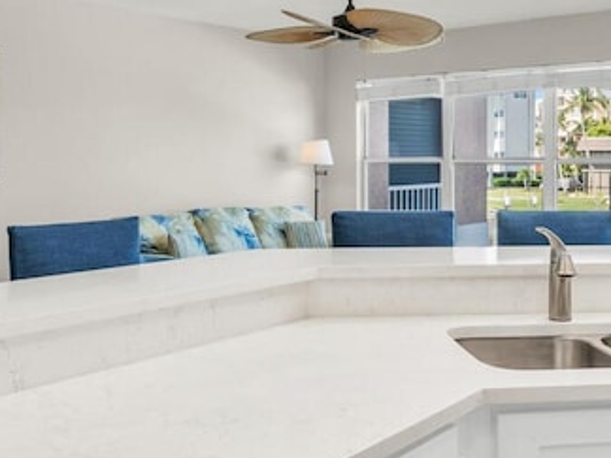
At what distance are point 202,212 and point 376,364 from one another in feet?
14.6

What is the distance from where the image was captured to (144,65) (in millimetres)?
5690

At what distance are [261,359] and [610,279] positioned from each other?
1011mm

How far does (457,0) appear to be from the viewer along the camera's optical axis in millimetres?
5139

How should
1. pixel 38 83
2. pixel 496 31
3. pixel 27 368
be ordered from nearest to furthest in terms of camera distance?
pixel 27 368 → pixel 38 83 → pixel 496 31

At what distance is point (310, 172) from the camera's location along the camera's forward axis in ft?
23.2

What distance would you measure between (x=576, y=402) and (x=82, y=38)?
4635 millimetres

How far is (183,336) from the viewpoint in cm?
167

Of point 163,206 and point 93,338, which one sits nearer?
point 93,338

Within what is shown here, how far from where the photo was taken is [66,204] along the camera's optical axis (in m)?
5.27

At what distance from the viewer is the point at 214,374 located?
1.49 m

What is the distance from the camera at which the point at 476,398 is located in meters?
1.36

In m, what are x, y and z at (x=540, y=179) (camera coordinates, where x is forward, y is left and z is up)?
(6.15, -1.85, 0.39)

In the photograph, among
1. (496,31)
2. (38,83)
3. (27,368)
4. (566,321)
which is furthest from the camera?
(496,31)

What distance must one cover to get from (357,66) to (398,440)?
6.02 metres

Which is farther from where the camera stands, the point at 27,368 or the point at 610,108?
the point at 610,108

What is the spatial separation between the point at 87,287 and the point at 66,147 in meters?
3.81

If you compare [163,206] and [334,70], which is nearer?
[163,206]

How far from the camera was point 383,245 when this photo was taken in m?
3.46

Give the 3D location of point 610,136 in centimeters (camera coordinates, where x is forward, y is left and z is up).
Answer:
(577, -227, 69)

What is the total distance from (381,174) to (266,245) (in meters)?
1.56

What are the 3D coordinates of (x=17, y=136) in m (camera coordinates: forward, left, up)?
(4.99, 1.81, 0.59)

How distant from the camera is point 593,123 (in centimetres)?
587
